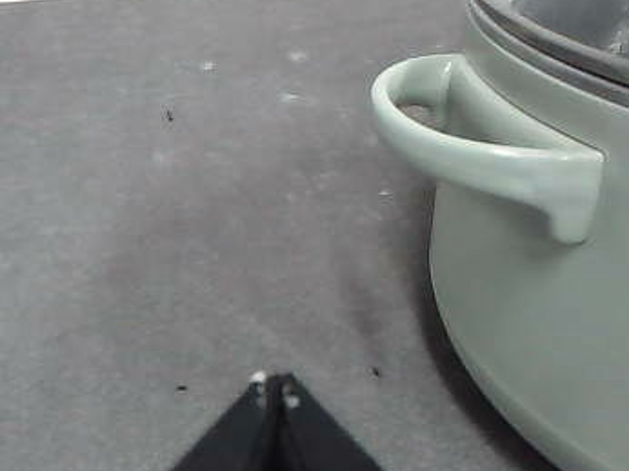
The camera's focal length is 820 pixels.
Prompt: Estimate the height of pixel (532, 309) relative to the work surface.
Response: 6.8 cm

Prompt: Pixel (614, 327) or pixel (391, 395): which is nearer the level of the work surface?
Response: pixel (391, 395)

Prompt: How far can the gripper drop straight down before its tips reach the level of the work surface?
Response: 12.0 cm

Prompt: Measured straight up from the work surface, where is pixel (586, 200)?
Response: 11.1 cm

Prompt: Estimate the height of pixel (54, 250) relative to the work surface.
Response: 0.0 cm

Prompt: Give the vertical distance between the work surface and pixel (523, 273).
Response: 7.8 cm

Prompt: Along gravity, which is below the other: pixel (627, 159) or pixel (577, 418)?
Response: pixel (577, 418)

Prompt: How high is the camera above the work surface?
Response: 21.5 cm

